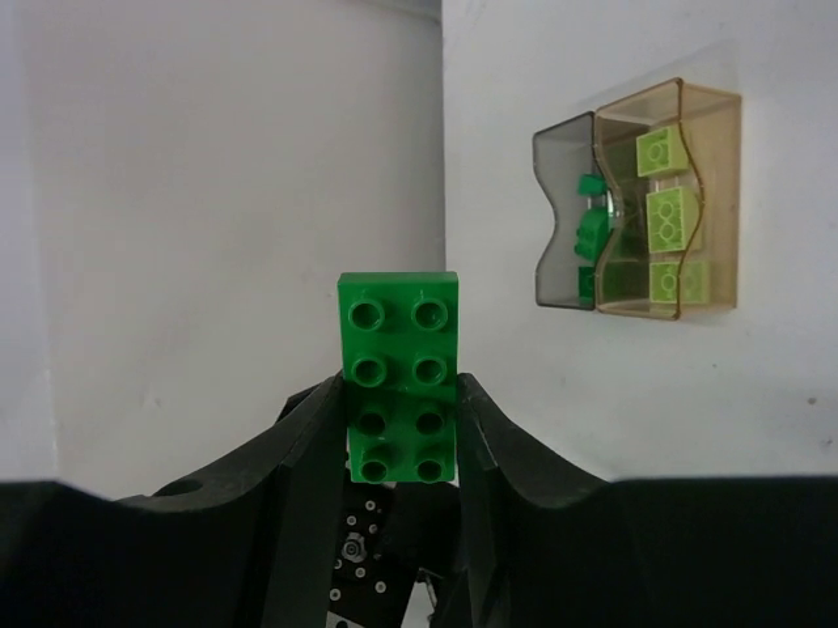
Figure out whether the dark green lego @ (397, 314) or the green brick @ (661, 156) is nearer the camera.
The dark green lego.
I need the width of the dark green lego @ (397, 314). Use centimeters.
3.0cm.
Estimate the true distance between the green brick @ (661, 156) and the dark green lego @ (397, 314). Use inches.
13.7in.
